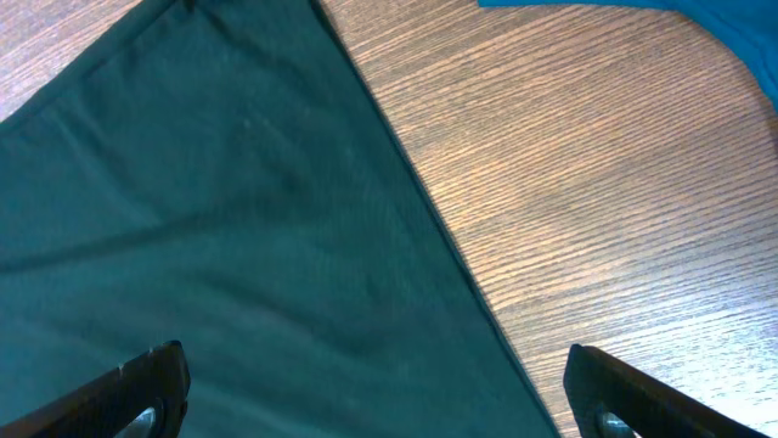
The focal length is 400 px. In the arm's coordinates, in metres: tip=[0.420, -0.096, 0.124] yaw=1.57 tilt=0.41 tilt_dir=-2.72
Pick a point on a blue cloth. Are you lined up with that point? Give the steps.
Blue cloth: at (742, 22)
Spot straight below the gripper: (427, 265)
Error right in the image ~ 0.145 m
Error up in the image ~ 0.122 m
Image right, in the arm's axes = (cos(yaw), sin(yaw)) = (cos(1.57), sin(1.57)) = (0.001, 1.000)
Image up, in the arm's axes = (-sin(yaw), cos(yaw)) = (-1.000, 0.001)
Move = error right * image right + error up * image up = 0.145 * (0.001, 1.000) + 0.122 * (-1.000, 0.001) = (-0.122, 0.145) m
Goal = tip + move = (0.420, -0.096) + (-0.122, 0.145) = (0.298, 0.049) m
Distance to move = sqrt((-0.122)**2 + 0.145**2) = 0.189 m
Lined up (within 0.02 m)? 0.189 >= 0.02, so no
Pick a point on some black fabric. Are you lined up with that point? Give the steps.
Black fabric: at (220, 220)
Spot straight below the gripper: (427, 265)
Error right in the image ~ -0.132 m
Error up in the image ~ 0.023 m
Image right, in the arm's axes = (cos(yaw), sin(yaw)) = (cos(1.57), sin(1.57)) = (0.001, 1.000)
Image up, in the arm's axes = (-sin(yaw), cos(yaw)) = (-1.000, 0.001)
Move = error right * image right + error up * image up = -0.132 * (0.001, 1.000) + 0.023 * (-1.000, 0.001) = (-0.023, -0.132) m
Goal = tip + move = (0.420, -0.096) + (-0.023, -0.132) = (0.397, -0.228) m
Distance to move = sqrt((-0.023)**2 + (-0.132)**2) = 0.134 m
Lined up (within 0.02 m)? 0.134 >= 0.02, so no
